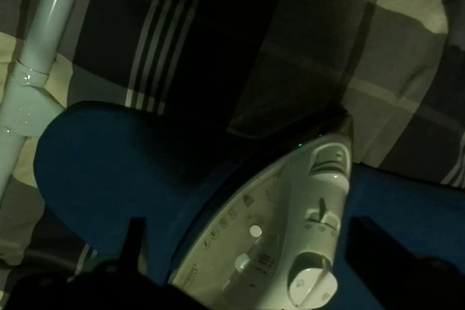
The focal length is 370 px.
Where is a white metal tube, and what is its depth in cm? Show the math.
Position in the image: (53, 9)
Opposite edges: (31, 23), (62, 34)
Span in the image = √((62 - 31)² + (34 - 23)²) = 33 px
Physical span ≈ 2.8 cm
Distance = focal length · physical span / span in the image = 370 · 2.8 / 33 = 31.4 cm
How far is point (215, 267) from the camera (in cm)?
30.0
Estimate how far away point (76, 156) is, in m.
0.35
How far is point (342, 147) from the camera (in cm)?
25.9
